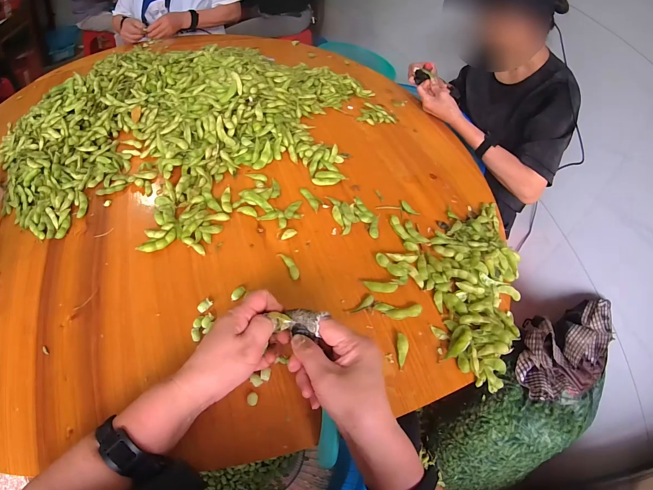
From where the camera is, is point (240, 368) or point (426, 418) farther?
point (426, 418)

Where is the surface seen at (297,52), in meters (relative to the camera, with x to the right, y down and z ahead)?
(-0.067, -0.557, 0.868)

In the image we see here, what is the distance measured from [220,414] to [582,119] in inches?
41.52

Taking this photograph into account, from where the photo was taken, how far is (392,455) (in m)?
0.246

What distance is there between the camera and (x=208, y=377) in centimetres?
25.6

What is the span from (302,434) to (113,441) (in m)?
0.187

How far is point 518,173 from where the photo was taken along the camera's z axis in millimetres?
669

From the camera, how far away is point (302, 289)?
413 mm

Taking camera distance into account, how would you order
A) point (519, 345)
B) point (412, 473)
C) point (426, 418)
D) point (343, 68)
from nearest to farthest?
point (412, 473) < point (519, 345) < point (343, 68) < point (426, 418)

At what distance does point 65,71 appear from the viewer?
0.678 metres

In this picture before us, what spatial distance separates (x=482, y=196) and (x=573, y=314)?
550 mm

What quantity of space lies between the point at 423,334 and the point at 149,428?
1.070ft

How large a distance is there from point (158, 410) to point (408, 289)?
12.99 inches

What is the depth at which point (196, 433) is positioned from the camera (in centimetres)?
28.0

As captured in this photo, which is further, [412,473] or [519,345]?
[519,345]

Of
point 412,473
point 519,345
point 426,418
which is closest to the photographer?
point 412,473

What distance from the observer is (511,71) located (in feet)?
2.373

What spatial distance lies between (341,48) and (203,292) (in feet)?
5.960

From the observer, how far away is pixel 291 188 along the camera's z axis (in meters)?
0.507

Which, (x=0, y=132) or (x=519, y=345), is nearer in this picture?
(x=0, y=132)

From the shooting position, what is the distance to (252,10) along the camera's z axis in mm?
1726

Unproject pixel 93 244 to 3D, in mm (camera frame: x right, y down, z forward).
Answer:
(-319, 0, 388)

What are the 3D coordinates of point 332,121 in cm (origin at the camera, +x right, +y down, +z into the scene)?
(1.7, -24.5, 64.7)
